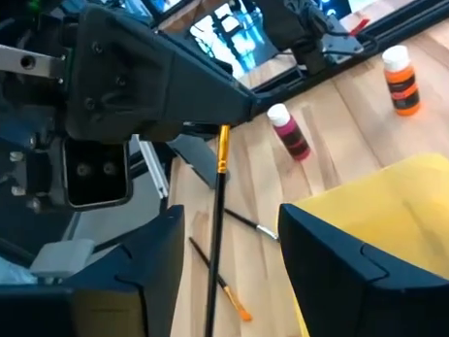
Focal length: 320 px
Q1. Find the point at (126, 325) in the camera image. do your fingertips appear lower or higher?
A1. higher

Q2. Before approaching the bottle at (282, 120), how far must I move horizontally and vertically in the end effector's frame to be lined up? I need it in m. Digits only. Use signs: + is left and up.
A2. (-0.095, -0.043)

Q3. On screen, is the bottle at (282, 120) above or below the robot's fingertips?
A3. above

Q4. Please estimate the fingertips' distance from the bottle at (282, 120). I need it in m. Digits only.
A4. 0.369

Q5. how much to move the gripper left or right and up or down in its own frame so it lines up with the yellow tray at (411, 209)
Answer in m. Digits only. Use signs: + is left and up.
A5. (-0.226, -0.119)

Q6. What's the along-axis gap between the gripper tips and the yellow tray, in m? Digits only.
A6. 0.229

